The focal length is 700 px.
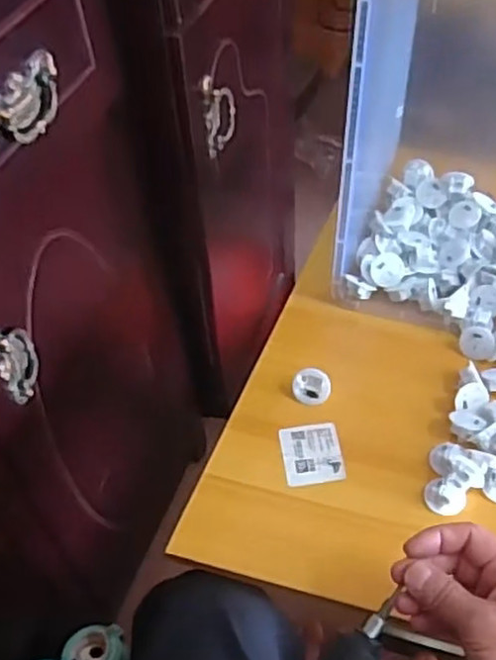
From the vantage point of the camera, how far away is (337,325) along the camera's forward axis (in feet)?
2.213

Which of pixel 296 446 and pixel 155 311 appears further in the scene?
pixel 155 311

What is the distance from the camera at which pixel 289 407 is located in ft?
2.005

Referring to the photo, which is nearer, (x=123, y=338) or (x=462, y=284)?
(x=462, y=284)

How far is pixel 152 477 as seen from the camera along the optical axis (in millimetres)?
923

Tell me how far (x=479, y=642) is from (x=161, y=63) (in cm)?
58.1

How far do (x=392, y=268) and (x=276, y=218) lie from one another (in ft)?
1.661

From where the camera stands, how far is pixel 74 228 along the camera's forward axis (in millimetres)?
703

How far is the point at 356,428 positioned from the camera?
0.596 metres

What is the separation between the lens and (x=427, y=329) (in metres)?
0.660

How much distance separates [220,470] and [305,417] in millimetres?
90

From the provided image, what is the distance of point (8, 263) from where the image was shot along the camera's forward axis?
1.967 ft

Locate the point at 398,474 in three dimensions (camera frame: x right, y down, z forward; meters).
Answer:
(0.125, 0.121, 0.560)

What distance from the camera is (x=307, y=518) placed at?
543 mm

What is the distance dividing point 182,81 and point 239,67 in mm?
144

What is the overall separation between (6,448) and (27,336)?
102 mm

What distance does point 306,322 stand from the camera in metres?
0.676

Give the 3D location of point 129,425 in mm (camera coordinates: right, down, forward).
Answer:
(-141, 120, 868)

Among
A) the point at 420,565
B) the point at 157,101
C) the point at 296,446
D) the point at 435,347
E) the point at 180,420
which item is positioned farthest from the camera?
the point at 180,420

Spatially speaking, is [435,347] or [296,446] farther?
[435,347]

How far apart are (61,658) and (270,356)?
413 mm

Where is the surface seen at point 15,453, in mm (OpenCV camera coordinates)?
(-205, 114, 657)

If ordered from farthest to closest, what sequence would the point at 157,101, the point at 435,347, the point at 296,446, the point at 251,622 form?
the point at 157,101, the point at 435,347, the point at 296,446, the point at 251,622
